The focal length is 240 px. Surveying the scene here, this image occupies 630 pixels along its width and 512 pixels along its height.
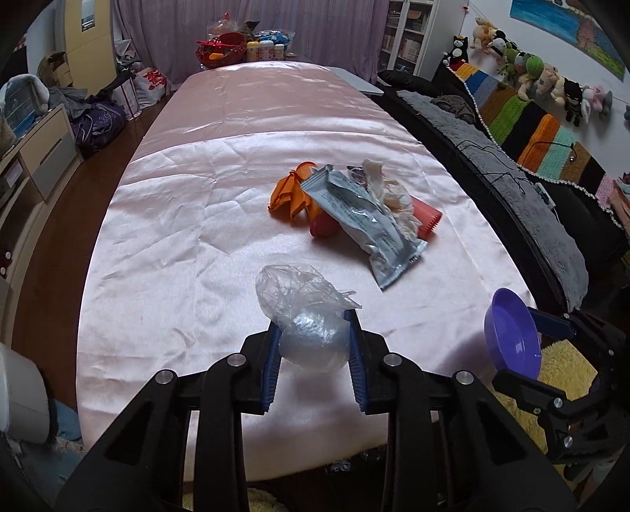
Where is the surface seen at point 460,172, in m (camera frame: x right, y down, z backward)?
(0.656, -0.367, -0.909)

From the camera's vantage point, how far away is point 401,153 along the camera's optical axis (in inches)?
14.11

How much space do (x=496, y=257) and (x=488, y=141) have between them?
1.249 meters

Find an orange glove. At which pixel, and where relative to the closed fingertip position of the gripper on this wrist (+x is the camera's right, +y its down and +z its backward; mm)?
(289,193), offset (-25, -93, -98)

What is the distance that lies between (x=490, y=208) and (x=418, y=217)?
0.836 metres

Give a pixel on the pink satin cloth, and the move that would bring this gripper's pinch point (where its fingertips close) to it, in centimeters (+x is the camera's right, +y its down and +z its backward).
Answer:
(177,219), offset (-15.0, -7.2, -10.3)

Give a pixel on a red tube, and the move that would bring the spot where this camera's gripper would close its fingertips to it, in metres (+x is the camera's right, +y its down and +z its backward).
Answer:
[427, 218], offset (0.116, -0.071, -0.101)

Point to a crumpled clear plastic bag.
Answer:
(304, 315)

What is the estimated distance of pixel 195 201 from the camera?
251mm

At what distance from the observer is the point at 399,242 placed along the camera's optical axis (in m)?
0.211

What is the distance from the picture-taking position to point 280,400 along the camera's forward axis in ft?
0.489

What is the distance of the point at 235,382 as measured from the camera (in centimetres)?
6.9

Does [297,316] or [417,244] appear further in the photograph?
[417,244]

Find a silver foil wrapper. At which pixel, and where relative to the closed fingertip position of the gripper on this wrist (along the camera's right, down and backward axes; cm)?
[365,219], offset (4.6, -6.5, -8.3)

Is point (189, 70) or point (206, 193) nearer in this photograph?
point (206, 193)

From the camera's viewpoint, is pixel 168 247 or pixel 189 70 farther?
pixel 189 70

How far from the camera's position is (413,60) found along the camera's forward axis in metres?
1.367

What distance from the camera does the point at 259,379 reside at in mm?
72

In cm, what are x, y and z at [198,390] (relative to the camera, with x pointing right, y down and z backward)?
(-4.0, 4.7, -6.6)

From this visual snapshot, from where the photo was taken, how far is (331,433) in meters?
0.138

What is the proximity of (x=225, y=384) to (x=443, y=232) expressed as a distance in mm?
280

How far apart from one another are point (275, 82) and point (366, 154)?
41.6 centimetres
